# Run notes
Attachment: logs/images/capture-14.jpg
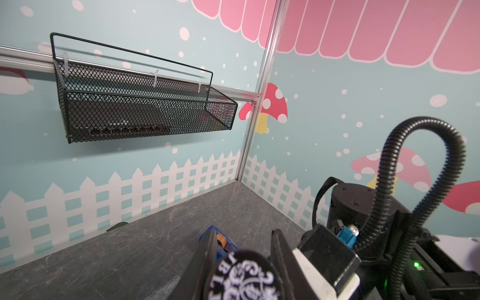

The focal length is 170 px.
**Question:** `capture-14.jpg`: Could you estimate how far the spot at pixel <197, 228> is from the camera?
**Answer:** The spot at pixel <197, 228> sits about 22.6 in away.

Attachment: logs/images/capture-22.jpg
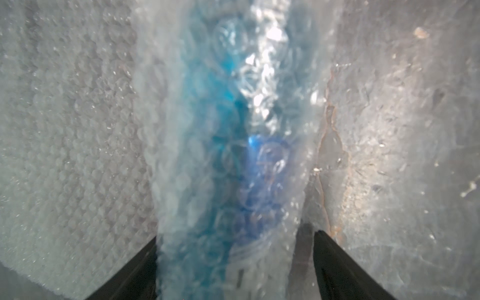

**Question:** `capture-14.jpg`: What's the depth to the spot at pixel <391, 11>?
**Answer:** About 19.6 in from the camera.

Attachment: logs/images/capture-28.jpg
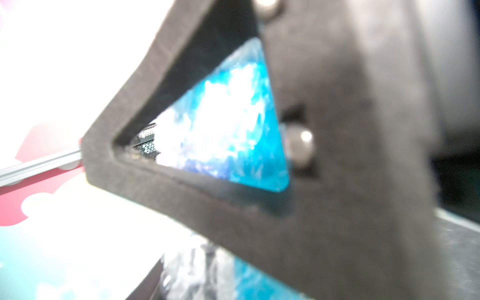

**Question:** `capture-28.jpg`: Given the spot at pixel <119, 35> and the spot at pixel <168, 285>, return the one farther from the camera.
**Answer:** It would be the spot at pixel <119, 35>.

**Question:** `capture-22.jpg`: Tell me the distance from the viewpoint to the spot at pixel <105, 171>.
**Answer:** It's roughly 5.0 in from the lens.

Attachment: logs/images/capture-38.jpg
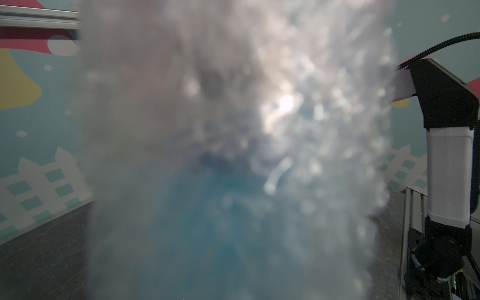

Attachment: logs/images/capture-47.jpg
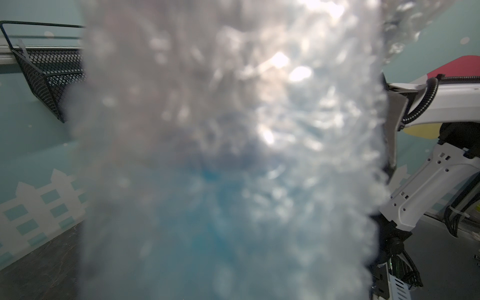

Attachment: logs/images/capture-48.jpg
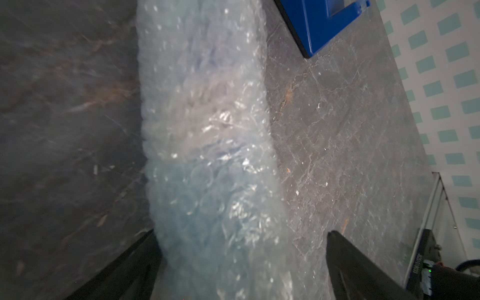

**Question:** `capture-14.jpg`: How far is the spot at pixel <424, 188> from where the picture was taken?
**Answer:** Estimated at 19.4 in.

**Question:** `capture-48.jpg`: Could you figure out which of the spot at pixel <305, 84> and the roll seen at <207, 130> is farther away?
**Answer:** The spot at pixel <305, 84> is the farther one.

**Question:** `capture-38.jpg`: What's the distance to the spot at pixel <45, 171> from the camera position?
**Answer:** Around 16.5 in.

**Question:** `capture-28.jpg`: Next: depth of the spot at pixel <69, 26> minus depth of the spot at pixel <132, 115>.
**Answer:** The spot at pixel <69, 26> is farther by 12.7 in.

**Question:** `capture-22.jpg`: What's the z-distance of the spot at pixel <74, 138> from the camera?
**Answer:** It's roughly 5.1 in from the lens.

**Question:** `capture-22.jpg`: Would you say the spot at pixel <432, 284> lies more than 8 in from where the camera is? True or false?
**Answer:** False.

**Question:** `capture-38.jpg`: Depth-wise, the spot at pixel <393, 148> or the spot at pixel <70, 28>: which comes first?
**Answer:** That would be the spot at pixel <70, 28>.

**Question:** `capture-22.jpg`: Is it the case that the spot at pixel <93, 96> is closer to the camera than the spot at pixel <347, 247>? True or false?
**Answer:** False.

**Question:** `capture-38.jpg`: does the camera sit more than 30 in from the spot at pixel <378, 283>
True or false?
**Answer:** False.

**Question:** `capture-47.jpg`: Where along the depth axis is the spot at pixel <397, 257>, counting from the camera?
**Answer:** I'd estimate 18.9 in.

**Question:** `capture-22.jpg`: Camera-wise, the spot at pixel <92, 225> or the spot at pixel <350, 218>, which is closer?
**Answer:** The spot at pixel <350, 218> is in front.

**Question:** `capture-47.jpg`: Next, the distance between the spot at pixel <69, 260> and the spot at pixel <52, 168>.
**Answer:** Just about 8.8 in.

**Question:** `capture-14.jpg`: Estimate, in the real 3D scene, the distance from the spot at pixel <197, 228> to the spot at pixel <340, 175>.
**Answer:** Just about 21.6 in.

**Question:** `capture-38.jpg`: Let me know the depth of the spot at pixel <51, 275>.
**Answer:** Depth: 13.4 in.

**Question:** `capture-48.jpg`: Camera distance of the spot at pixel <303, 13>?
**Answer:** 7.8 in or so.

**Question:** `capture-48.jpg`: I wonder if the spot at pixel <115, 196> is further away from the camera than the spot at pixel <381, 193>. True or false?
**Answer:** False.

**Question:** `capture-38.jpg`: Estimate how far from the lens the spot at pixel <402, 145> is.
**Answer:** About 23.6 in from the camera.

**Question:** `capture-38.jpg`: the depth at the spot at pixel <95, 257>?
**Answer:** Its depth is about 14.7 in.

